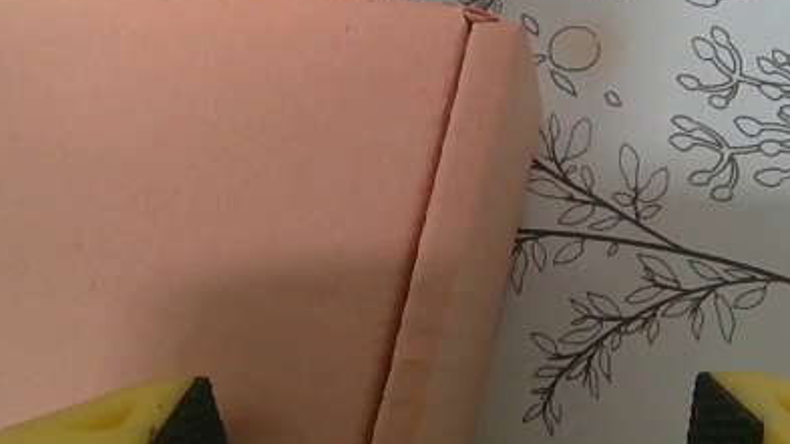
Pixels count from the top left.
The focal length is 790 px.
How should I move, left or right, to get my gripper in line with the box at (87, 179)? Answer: left
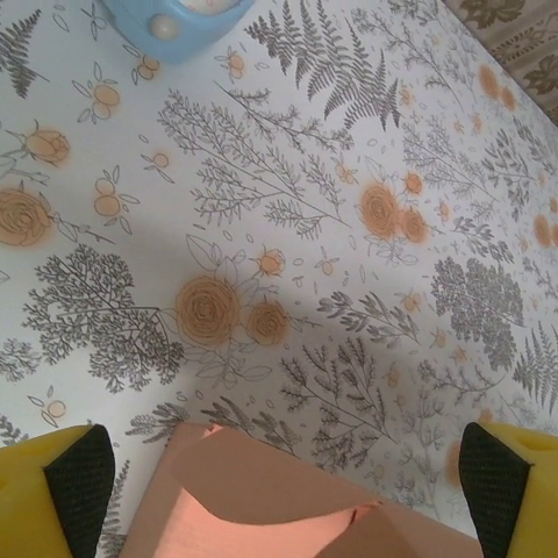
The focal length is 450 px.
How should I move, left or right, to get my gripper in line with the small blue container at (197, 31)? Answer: left
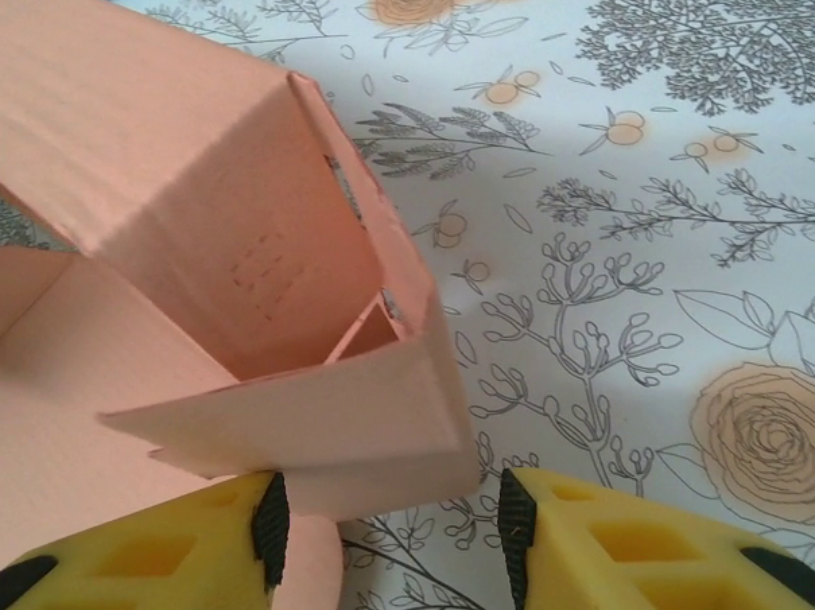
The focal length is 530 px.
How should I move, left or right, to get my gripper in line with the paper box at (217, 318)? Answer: left
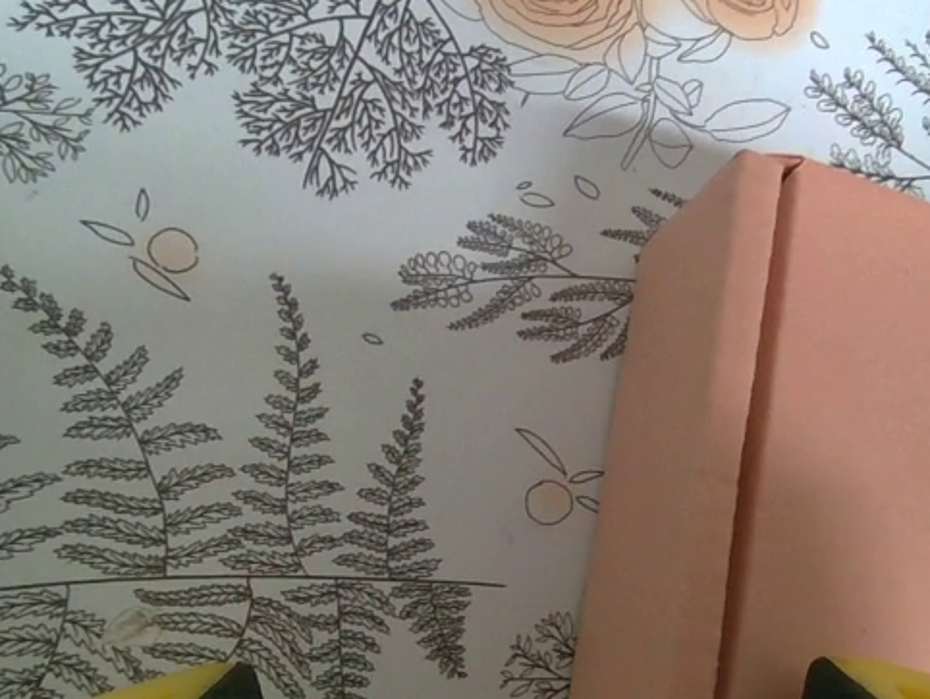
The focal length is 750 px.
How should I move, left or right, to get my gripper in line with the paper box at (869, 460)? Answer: right
